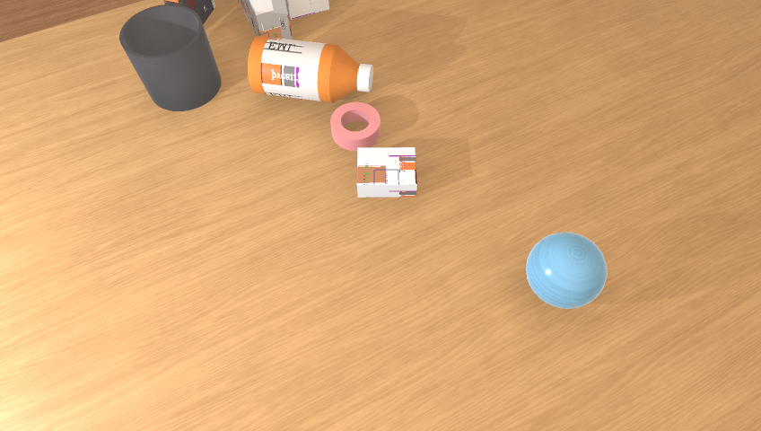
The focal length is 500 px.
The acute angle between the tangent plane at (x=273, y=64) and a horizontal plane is 41 degrees.
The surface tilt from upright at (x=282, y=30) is 0 degrees.
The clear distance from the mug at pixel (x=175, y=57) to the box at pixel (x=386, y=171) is 7.8 inches.
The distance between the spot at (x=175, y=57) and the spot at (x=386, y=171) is 9.9 inches.
